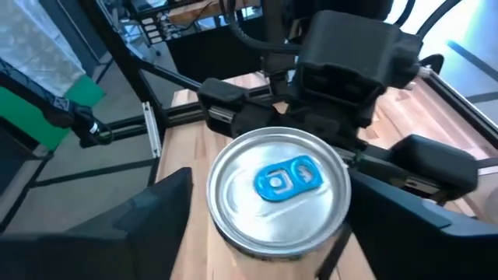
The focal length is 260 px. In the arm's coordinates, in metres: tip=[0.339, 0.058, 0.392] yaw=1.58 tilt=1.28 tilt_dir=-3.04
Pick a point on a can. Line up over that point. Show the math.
Can: pixel (278, 185)
Going straight down, the gripper lands at: (271, 183)
Offset right in the picture ≈ 0.005 m
Offset up in the picture ≈ -0.012 m
Picture right, in the arm's axes = (cos(yaw), sin(yaw)) = (cos(1.58), sin(1.58)) = (-0.009, 1.000)
Picture up, in the arm's axes = (-sin(yaw), cos(yaw)) = (-1.000, -0.009)
Move = offset right * picture right + offset up * picture up = 0.005 * (-0.009, 1.000) + (-0.012) * (-1.000, -0.009) = (0.012, 0.005) m
New position = tip + move = (0.339, 0.058) + (0.012, 0.005) = (0.351, 0.063) m
Distance to move = sqrt(0.012^2 + 0.005^2) = 0.013 m
Lined up already (within 0.02 m)? 0.013 < 0.02, so yes
